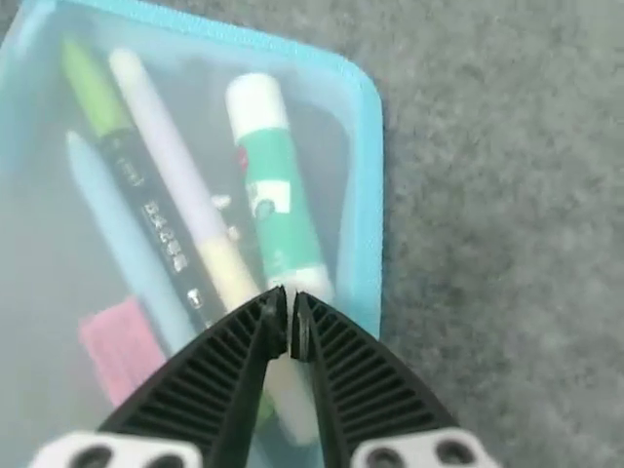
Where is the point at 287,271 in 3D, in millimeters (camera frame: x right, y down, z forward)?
(-11, 12, 143)

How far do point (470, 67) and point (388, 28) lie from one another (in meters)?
0.042

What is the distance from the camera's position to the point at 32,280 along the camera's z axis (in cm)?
13.6

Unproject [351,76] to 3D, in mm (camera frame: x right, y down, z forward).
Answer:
(12, -61, 171)

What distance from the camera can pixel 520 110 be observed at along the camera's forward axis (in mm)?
198

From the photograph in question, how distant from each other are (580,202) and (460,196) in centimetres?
5.4

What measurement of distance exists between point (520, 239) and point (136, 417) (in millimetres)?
150

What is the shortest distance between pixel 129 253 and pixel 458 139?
0.446 ft

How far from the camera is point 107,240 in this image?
0.142 m

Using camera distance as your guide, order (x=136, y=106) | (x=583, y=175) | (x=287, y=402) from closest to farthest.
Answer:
1. (x=287, y=402)
2. (x=136, y=106)
3. (x=583, y=175)

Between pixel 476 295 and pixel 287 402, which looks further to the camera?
pixel 476 295

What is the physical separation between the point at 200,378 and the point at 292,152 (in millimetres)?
91

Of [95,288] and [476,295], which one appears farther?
[476,295]

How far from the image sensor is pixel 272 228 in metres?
0.148

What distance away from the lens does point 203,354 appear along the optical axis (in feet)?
0.329

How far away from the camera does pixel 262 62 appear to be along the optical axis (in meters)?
0.169

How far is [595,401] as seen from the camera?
155 millimetres

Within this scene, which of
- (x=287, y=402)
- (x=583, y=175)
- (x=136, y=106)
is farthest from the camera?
(x=583, y=175)

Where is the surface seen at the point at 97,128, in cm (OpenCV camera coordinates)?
(-7.7, -3.7, 15.3)

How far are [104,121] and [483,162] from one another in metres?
0.147

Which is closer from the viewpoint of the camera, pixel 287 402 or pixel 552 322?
pixel 287 402

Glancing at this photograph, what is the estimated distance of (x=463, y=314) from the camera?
0.158 metres

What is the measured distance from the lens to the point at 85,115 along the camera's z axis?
154mm
